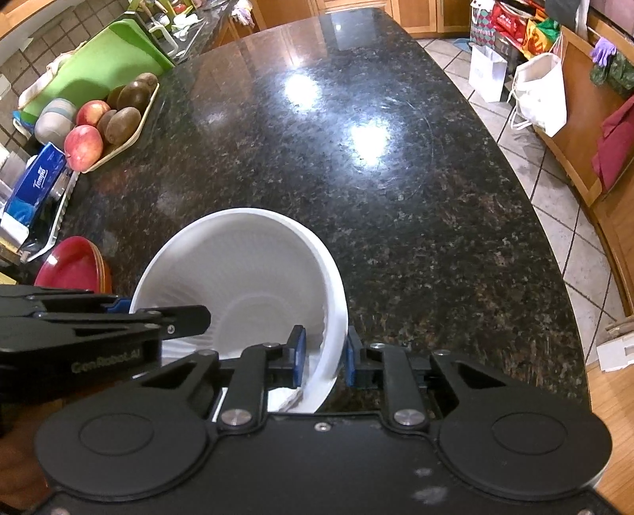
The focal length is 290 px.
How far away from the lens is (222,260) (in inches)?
6.94

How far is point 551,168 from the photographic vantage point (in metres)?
1.296

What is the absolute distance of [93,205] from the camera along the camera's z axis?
344mm

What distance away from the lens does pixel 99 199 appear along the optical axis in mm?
344

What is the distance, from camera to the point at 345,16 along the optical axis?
0.421 meters

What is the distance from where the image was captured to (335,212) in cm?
24.1

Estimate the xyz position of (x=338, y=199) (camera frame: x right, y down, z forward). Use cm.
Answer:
(1.1, -5.1, 24.6)

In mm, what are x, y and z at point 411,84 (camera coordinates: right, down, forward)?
(103, -209, 295)

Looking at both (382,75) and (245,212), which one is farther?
(382,75)

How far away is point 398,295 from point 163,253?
15.7 cm

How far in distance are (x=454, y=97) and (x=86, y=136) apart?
538mm

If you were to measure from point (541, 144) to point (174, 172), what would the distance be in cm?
196.7

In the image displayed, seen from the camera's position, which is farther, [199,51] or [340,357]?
[199,51]

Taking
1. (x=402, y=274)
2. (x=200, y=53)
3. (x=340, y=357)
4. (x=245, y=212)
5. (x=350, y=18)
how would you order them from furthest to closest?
(x=200, y=53)
(x=350, y=18)
(x=402, y=274)
(x=245, y=212)
(x=340, y=357)

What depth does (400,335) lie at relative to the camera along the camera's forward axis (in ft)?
0.627

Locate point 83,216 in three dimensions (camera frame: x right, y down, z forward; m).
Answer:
(-0.376, -0.069, 0.342)

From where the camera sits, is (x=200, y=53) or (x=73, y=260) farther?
(x=200, y=53)

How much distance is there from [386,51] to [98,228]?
47.0cm

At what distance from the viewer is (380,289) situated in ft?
0.678

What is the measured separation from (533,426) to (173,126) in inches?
18.90

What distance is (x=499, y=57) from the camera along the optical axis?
1.340 m

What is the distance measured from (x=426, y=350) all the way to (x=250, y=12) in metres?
2.418

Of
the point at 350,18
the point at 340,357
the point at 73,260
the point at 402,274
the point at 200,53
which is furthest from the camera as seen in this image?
the point at 200,53
